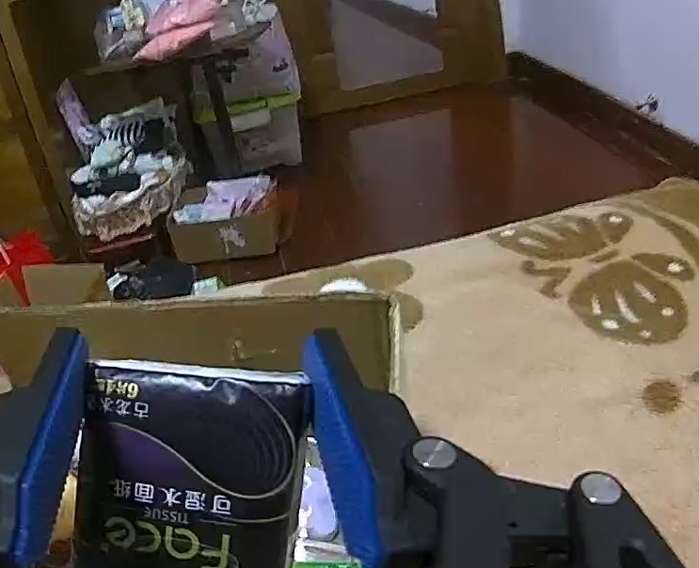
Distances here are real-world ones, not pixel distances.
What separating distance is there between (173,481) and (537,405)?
0.834 feet

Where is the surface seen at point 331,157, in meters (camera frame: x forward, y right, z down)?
(1.723, -0.050, -0.378)

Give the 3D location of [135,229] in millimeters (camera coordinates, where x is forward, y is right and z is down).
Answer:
(1221, -471, -116)

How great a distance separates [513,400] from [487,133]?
5.066ft

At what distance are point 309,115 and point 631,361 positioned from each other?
1.773 meters

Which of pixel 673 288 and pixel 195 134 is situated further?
pixel 195 134

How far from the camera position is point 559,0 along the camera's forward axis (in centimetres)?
160.6

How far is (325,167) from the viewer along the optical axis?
166.1 centimetres

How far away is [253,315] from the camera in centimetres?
25.9

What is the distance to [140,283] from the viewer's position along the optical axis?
1.049 meters

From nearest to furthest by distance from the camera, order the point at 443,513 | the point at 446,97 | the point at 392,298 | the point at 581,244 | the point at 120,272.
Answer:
the point at 443,513, the point at 392,298, the point at 581,244, the point at 120,272, the point at 446,97

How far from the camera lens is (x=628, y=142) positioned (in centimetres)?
150.0

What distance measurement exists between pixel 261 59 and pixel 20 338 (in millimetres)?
1272

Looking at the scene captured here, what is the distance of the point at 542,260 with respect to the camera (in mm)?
419

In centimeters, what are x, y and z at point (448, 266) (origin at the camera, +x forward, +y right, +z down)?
(42.8, 7.4, -1.1)

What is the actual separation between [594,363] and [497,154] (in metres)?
1.370

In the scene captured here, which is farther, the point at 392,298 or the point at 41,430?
the point at 392,298

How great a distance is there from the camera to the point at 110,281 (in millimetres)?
997

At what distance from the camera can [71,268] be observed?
32.60 inches

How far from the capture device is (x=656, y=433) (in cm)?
27.6

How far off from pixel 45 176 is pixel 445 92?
1.435 meters

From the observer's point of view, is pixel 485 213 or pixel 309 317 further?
pixel 485 213

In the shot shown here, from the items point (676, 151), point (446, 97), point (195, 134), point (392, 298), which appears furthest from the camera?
point (446, 97)
